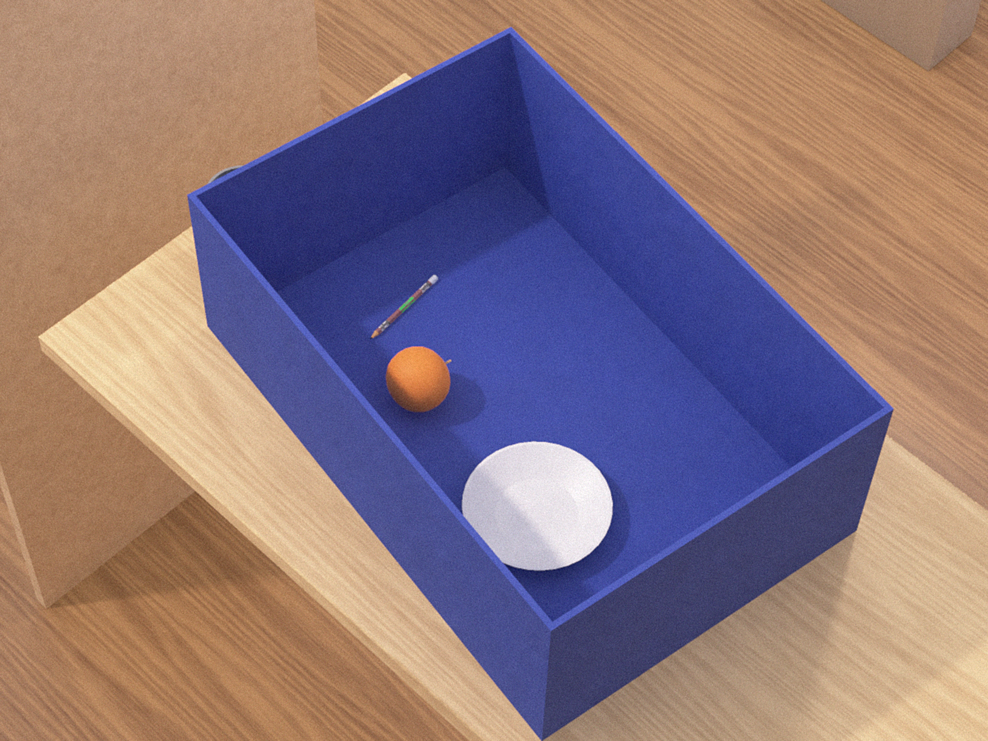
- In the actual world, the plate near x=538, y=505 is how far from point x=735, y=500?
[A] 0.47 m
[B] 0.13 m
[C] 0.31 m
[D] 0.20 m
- D
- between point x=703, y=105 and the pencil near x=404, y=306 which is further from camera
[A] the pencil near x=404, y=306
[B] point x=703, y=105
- B
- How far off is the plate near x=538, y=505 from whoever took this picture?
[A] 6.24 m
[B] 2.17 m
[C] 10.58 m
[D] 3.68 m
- B
